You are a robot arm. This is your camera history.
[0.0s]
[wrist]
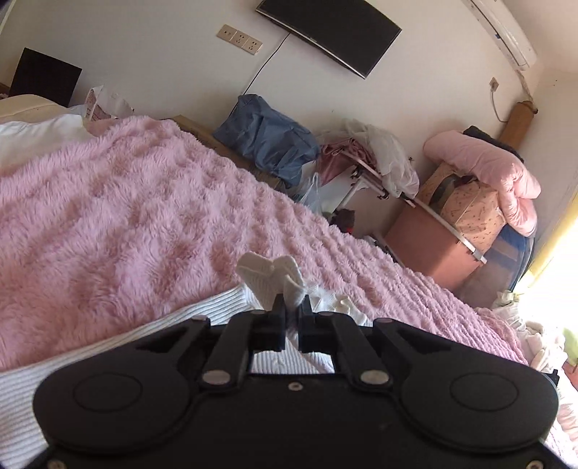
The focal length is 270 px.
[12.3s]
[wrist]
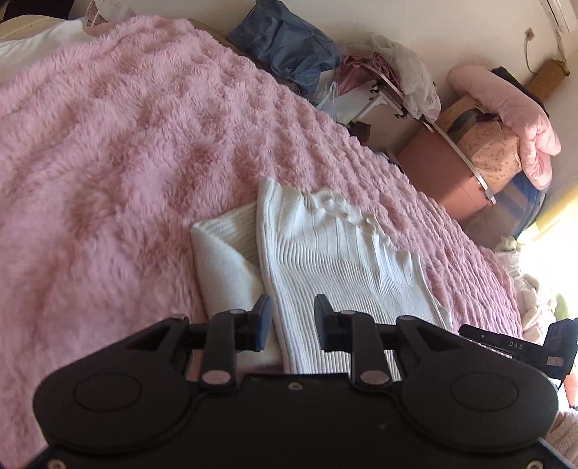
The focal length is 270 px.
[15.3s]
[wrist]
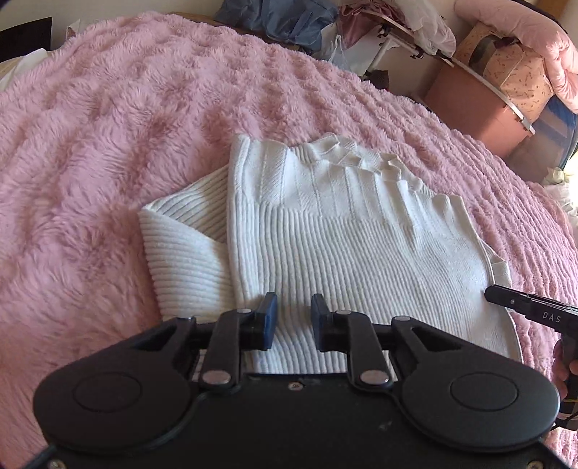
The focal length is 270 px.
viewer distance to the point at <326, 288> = 0.2 m
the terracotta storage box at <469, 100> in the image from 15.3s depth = 1.1 m
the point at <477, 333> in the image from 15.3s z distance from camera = 0.2 m
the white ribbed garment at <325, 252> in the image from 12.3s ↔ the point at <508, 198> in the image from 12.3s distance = 1.7 m
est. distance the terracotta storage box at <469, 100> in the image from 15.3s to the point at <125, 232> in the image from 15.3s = 1.6 m
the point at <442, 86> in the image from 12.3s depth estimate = 1.4 m
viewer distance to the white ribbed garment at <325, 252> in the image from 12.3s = 0.3 m
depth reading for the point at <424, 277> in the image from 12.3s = 0.5 m
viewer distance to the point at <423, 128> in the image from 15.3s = 0.6 m
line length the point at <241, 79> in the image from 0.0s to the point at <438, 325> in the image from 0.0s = 1.5 m
